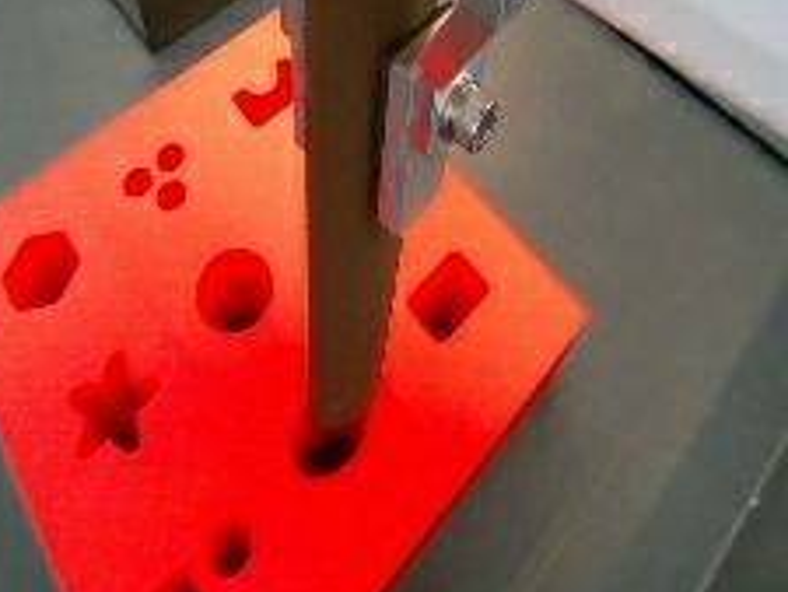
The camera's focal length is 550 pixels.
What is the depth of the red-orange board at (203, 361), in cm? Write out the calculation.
Actual size: about 23.2 cm
Opposite edges: (28, 185), (404, 562)
Size in the image = sqrt((404 - 28)^2 + (562 - 185)^2) = 532 px
Distance = focal length * actual size / size in the image = 550 * 23.2 / 532 = 24.0 cm
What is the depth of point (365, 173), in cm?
14.4
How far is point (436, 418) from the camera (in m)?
0.234
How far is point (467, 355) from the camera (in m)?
0.247
